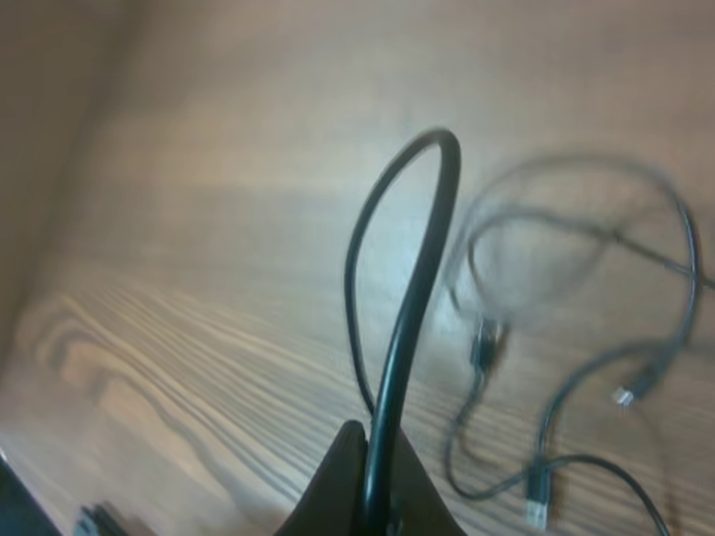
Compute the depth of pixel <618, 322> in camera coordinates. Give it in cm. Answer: 25.3 centimeters
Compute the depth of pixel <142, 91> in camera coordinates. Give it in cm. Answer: 71.1 centimeters
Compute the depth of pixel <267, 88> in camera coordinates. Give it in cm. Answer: 51.3 centimeters
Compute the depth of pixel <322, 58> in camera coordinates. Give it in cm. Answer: 46.7 centimeters
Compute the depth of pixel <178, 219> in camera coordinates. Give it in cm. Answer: 55.6 centimeters
